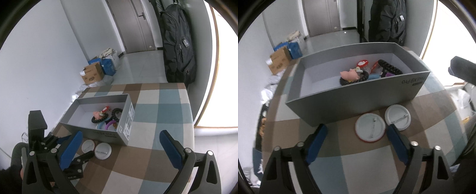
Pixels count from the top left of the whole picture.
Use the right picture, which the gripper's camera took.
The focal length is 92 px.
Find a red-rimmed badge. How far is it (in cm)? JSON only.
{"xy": [370, 127], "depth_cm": 11.9}
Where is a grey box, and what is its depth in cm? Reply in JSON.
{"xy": [357, 102], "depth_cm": 10.3}
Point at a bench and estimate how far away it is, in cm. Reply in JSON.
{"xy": [369, 166], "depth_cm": 9.1}
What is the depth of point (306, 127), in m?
0.121
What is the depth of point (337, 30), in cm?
176.1
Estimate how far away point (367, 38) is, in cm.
107.8
